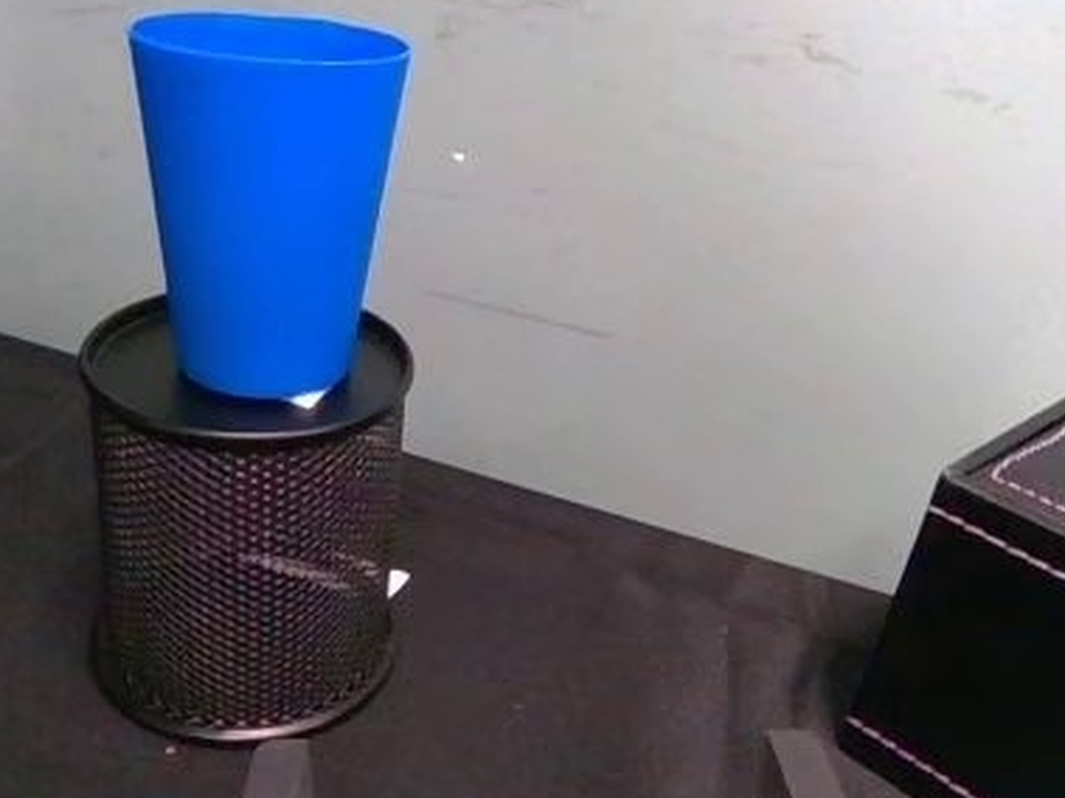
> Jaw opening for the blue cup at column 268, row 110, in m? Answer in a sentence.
A grasp on the blue cup at column 268, row 110 requires a jaw opening of about 0.050 metres.
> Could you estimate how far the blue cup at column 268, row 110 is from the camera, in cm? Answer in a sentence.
The camera sees the blue cup at column 268, row 110 at a depth of 22.6 centimetres.
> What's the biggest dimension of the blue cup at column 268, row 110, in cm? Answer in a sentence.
Tip to tip, the blue cup at column 268, row 110 measures about 9.5 centimetres.
